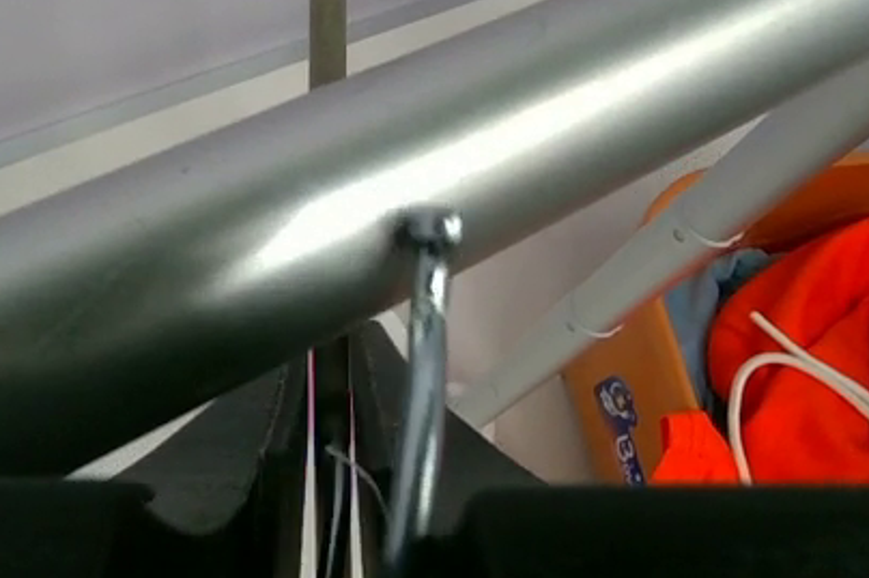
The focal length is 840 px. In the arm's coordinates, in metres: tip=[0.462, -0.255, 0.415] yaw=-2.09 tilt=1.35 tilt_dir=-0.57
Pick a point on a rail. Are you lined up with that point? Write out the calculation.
Rail: at (558, 119)
Where the gripper would land, going straight down: (334, 342)
Error right in the image ≈ 0.012 m
Error up in the image ≈ 0.002 m
Image right, in the arm's axes = (cos(yaw), sin(yaw)) = (cos(-2.09), sin(-2.09)) = (-0.496, -0.868)
Image up, in the arm's axes = (-sin(yaw), cos(yaw)) = (0.868, -0.496)
Move = error right × image right + error up × image up = 0.012 × (-0.496, -0.868) + 0.002 × (0.868, -0.496) = (-0.004, -0.011) m
Target = tip + move = (0.462, -0.255) + (-0.004, -0.011) = (0.458, -0.266) m
Distance to move = √((-0.004)² + (-0.011)²) = 0.012 m
Lined up (within 0.02 m)? 0.012 < 0.02, so yes
